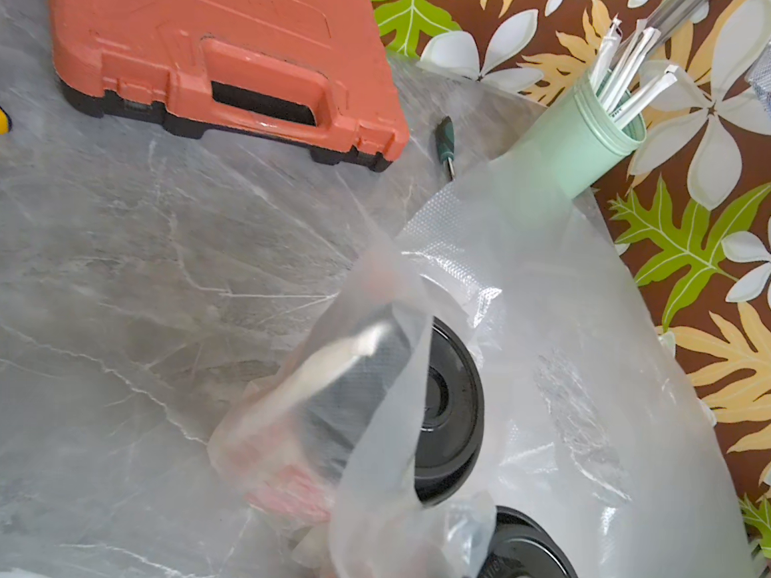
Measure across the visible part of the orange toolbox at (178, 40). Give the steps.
Real span: about 26.4 cm
Edge pixels: (51, 21), (390, 72)
Apparent span = sqrt((390 - 51)^2 + (72 - 21)^2) = 343 px
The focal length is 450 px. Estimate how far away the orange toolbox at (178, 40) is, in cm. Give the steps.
Depth = focal length * real span / apparent span = 450 * 26.4 / 343 = 34.6 cm
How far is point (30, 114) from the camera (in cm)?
30.1
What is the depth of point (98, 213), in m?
0.306
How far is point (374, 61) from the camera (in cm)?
44.6
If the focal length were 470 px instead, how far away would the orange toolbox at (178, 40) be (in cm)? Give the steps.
Depth = focal length * real span / apparent span = 470 * 26.4 / 343 = 36.2 cm
